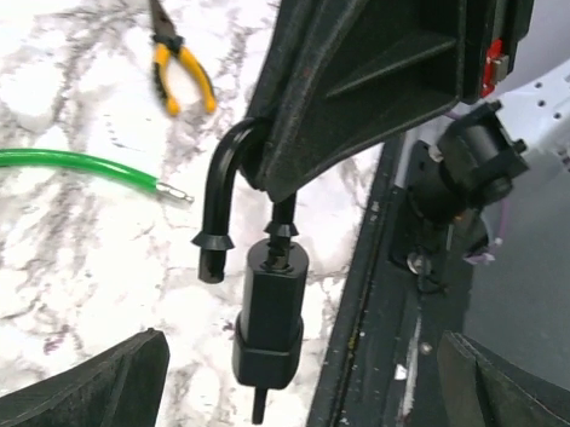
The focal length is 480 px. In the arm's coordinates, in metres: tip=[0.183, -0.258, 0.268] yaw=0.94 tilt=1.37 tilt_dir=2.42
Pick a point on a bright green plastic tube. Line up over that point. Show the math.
Bright green plastic tube: at (1, 157)
Where the gripper would land: (261, 380)
Gap right in the picture ≈ -0.168 m
Gap up in the picture ≈ 0.210 m
Picture right, in the arm's axes = (cos(yaw), sin(yaw)) = (cos(0.94), sin(0.94)) = (0.590, 0.808)
Picture up, in the arm's axes = (-sin(yaw), cos(yaw)) = (-0.808, 0.590)
Move = gap right · picture right + gap up · picture up = -0.168 · (0.590, 0.808) + 0.210 · (-0.808, 0.590) = (-0.269, -0.012) m
Target = tip + move = (0.183, -0.258) + (-0.269, -0.012) = (-0.086, -0.270) m
Distance to move = √((-0.269)² + (-0.012)²) = 0.269 m
Lined up to begin with (within 0.02 m)? 0.269 ≥ 0.02, so no
